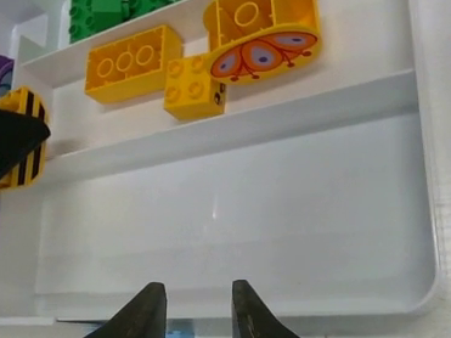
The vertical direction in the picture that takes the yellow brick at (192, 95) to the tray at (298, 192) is down.
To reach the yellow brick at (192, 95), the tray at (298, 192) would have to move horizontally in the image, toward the left.
